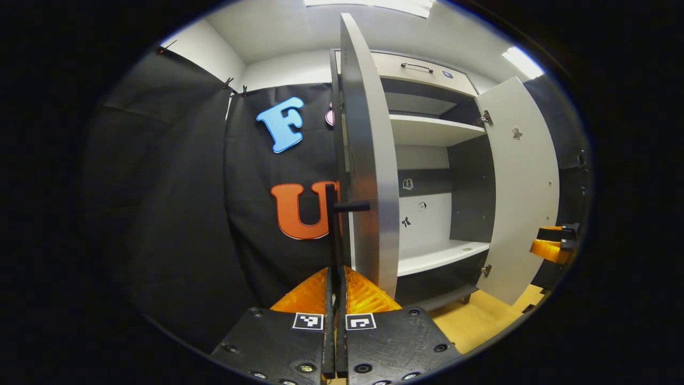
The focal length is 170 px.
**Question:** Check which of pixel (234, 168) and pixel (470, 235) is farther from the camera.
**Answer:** pixel (234, 168)

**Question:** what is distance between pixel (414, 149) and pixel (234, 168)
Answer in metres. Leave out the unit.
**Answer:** 0.749

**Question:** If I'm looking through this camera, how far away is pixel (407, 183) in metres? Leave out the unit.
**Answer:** 0.583

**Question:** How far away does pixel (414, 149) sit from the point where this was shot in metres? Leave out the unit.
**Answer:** 0.582

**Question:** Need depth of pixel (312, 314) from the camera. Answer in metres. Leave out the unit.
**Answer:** 0.065

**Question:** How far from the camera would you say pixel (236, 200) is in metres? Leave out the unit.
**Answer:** 0.636

